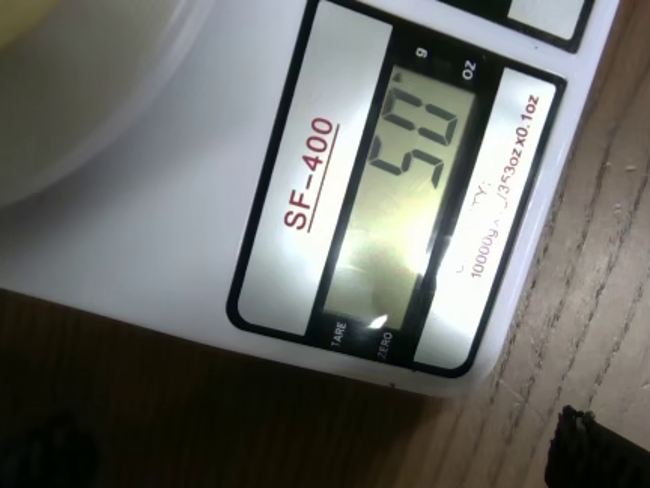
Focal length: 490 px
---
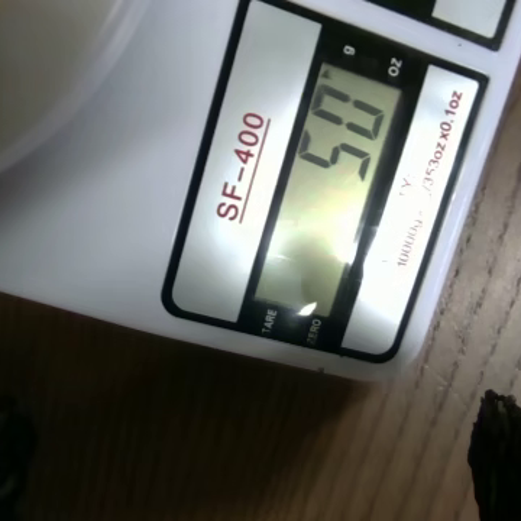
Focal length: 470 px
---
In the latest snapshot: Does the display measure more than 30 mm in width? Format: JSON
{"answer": false}
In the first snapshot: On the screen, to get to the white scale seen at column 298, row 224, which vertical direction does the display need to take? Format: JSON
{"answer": "down"}
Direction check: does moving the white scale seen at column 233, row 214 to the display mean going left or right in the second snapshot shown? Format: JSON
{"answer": "right"}
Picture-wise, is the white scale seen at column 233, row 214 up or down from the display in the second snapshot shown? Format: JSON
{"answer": "down"}
